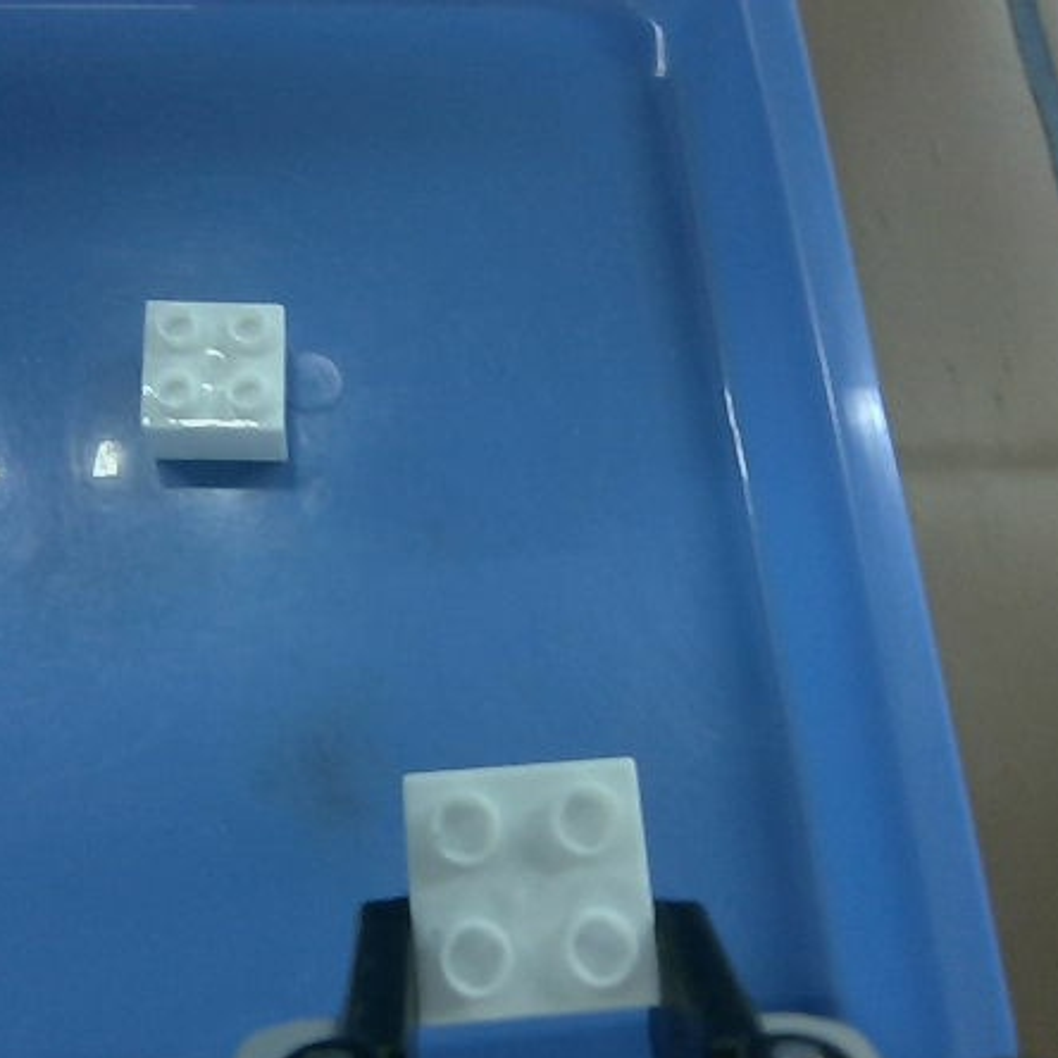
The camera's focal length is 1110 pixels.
(1) Which one is less deep in the scene, the block located at <527, 856> or the blue tray?
Solution: the block
(2) How wide is the block located at <527, 856> where the fingers would close on it?
Solution: 3.2 centimetres
